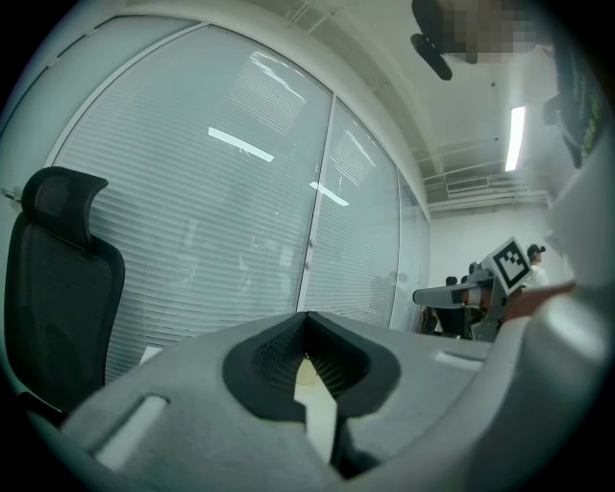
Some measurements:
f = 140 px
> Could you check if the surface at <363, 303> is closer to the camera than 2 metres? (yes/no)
Yes
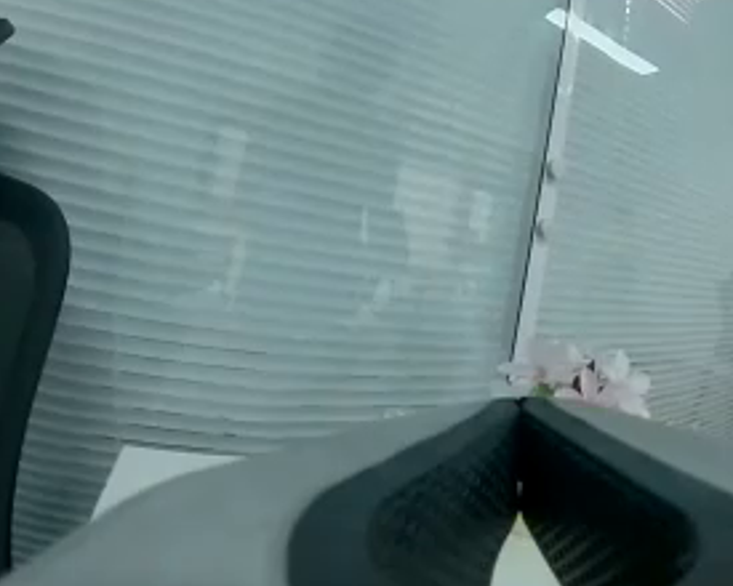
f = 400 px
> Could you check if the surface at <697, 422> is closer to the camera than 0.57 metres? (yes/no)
No
